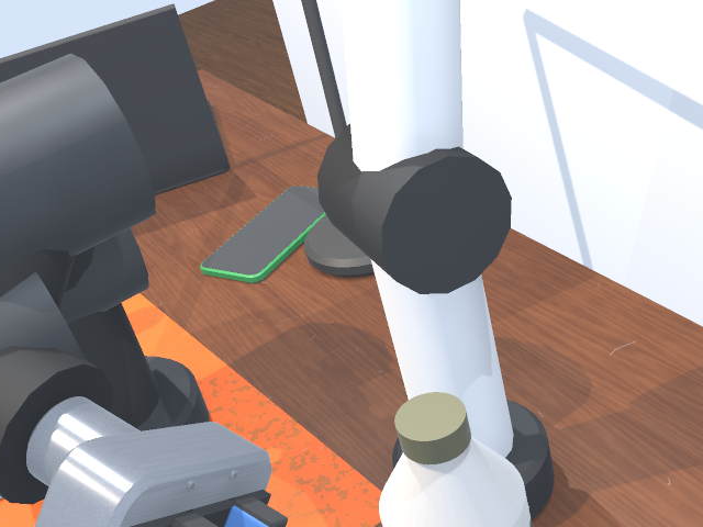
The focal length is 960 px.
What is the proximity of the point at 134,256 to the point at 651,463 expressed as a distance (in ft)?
1.08

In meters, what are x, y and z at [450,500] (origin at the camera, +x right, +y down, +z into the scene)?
(0.041, 0.097, 0.397)

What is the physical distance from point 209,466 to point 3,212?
156mm

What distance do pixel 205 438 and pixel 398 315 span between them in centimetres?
11.5

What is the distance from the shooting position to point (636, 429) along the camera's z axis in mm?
585

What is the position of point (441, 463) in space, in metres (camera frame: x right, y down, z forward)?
(0.037, 0.082, 0.396)

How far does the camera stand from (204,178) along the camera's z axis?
1.05 m

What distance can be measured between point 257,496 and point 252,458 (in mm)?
21

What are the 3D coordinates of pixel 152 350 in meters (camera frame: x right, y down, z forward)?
(-0.164, 0.072, 0.783)

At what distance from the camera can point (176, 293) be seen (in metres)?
0.85

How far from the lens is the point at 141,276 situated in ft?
1.96

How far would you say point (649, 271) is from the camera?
916 mm

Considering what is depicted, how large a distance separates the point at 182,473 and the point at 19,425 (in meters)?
0.09

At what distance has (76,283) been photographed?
570 mm

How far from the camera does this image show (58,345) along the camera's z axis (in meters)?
0.46

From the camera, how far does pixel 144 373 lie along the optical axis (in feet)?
2.12

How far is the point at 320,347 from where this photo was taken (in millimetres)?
733

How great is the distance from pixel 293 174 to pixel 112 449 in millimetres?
641
